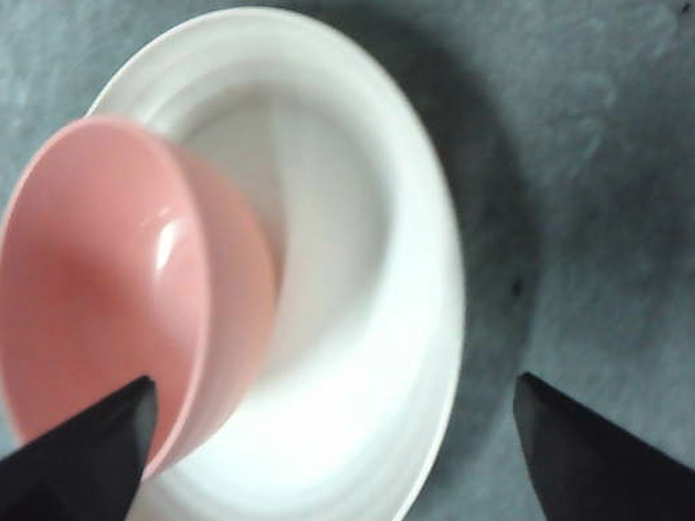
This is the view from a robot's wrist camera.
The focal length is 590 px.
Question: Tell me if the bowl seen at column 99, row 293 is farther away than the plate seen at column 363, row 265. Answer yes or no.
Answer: Yes

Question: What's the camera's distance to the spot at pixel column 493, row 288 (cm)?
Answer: Approximately 17.9 centimeters.

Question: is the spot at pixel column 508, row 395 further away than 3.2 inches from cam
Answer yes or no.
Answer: Yes

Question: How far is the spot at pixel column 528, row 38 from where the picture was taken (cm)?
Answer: The spot at pixel column 528, row 38 sits about 17.4 centimeters away.

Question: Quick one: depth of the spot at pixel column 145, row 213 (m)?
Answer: Roughly 0.247 meters from the viewpoint.

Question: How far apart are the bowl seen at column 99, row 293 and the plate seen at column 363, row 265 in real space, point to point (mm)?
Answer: Roughly 123 millimeters.

